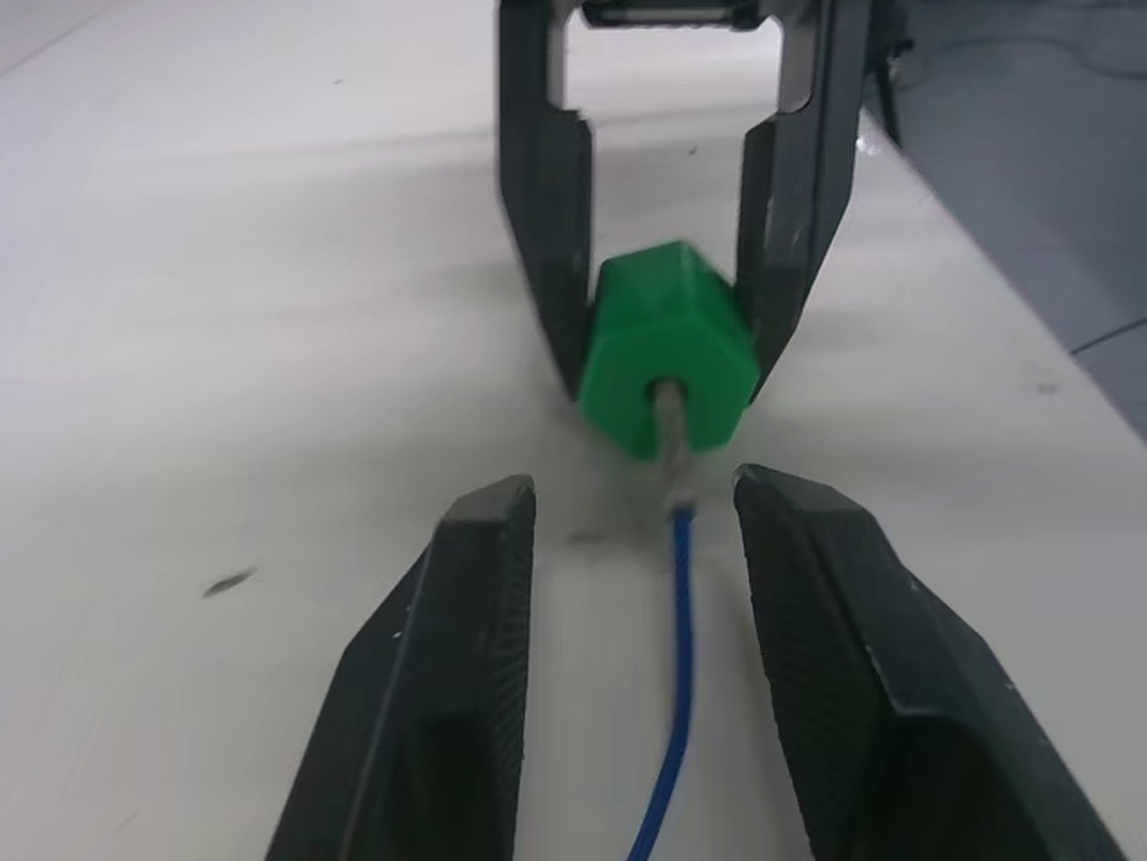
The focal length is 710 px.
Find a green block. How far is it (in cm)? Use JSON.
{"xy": [667, 321], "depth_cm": 10.8}
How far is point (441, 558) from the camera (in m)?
0.073
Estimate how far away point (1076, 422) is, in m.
0.133
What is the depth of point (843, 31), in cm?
10.5
